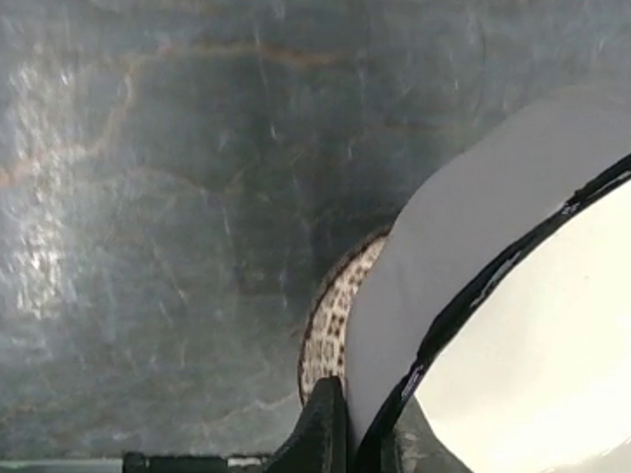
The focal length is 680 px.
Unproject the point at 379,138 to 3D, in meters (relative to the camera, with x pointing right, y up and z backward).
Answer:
(0.028, 0.042, -0.295)

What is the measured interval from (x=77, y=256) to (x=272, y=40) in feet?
0.379

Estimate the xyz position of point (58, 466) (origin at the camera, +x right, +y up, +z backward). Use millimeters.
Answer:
(-113, -101, -299)

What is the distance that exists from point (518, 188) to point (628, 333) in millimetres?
93

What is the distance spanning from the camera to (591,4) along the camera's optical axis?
301 mm

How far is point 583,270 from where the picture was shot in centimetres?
16.4

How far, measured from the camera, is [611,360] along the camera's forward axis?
0.176m

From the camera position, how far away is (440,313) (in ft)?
0.322

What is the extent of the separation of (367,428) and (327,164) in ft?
0.647

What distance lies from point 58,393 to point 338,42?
18.7cm

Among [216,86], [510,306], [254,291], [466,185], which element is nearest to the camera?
[466,185]

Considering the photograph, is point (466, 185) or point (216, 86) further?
point (216, 86)

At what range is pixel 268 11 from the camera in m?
0.275

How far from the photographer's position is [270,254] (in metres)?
0.297

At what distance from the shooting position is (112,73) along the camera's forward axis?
0.269 meters

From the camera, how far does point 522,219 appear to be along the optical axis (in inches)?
3.77

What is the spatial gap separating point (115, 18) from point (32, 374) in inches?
5.75

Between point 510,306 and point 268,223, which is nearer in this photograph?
point 510,306

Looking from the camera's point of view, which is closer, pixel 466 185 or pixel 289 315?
pixel 466 185

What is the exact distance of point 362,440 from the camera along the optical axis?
10.6cm

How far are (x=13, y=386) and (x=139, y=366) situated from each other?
0.167 feet

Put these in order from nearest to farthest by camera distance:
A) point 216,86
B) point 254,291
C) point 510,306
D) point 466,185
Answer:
point 466,185, point 510,306, point 216,86, point 254,291

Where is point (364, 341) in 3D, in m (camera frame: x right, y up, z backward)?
(0.009, -0.019, -0.124)
